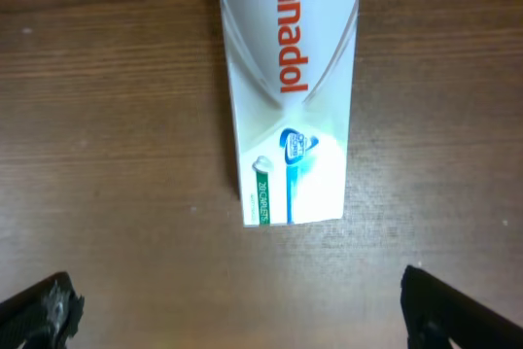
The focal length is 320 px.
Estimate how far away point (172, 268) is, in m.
0.210
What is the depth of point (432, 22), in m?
0.145
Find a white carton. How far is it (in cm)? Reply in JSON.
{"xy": [289, 37], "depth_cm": 12.3}
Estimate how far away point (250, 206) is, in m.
0.161
